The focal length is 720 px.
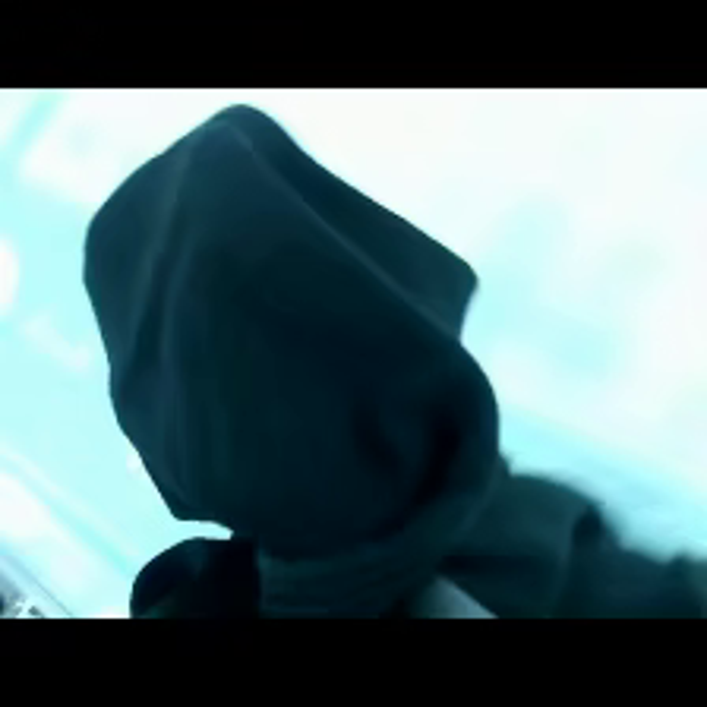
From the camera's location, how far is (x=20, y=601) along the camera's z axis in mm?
619

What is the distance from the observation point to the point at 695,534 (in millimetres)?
424

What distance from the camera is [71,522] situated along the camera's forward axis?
2.063 ft

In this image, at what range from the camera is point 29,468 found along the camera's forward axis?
0.67 meters

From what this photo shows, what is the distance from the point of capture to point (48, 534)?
2.081ft

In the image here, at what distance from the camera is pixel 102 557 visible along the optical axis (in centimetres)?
60.6

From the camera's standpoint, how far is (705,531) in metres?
0.42

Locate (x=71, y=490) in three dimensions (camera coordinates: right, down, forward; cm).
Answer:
(-20.8, 8.7, 63.8)

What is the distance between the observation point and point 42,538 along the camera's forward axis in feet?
2.09

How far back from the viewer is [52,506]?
2.106ft
